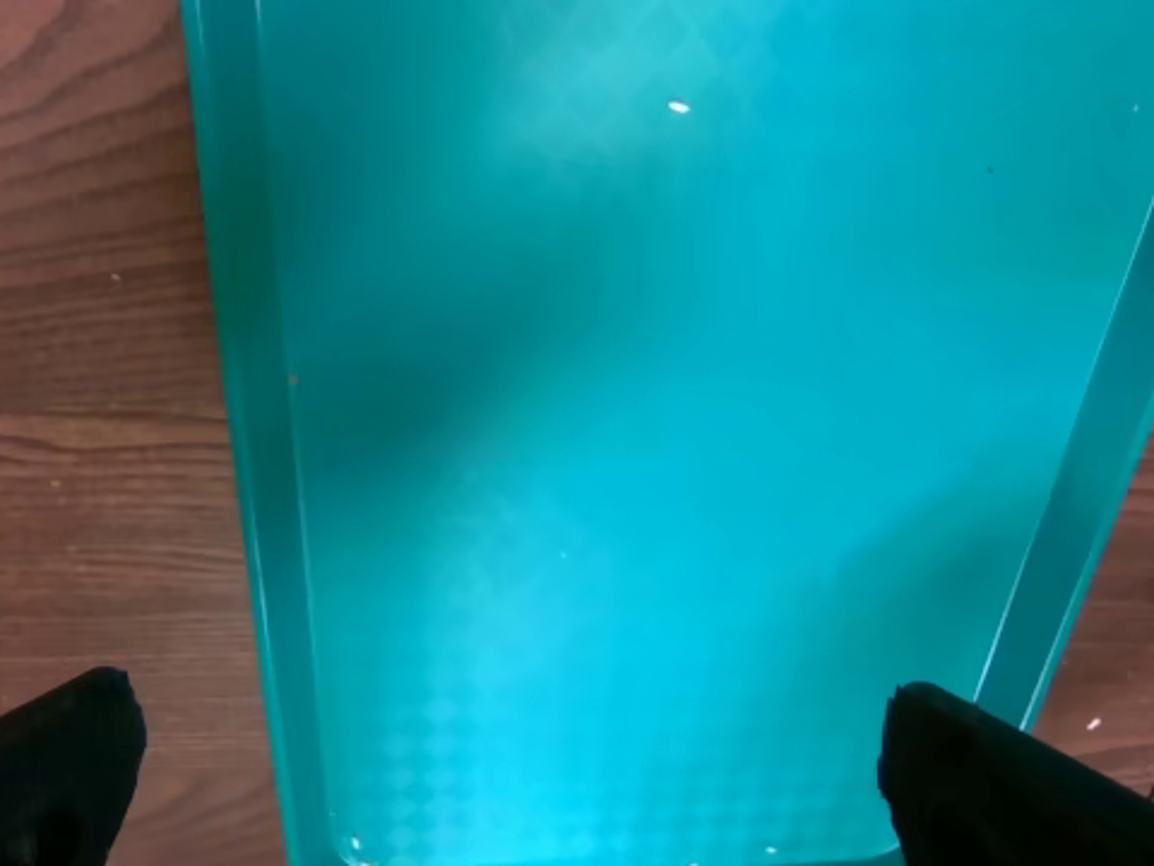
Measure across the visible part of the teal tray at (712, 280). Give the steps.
Real size ≈ 30.1 cm
Edges: (234, 433), (1147, 433)
Apparent size = 1147 − 234 = 913 px
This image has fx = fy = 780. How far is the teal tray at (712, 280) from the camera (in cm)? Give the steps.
Depth = focal length × real size ÷ apparent size = 780 × 30.1 ÷ 913 = 25.7 cm
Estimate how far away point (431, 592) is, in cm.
28.5
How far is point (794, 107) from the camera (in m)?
0.23
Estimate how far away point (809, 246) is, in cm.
24.2
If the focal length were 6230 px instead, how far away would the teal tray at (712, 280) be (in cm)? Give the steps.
Depth = focal length × real size ÷ apparent size = 6230 × 30.1 ÷ 913 = 205.4 cm
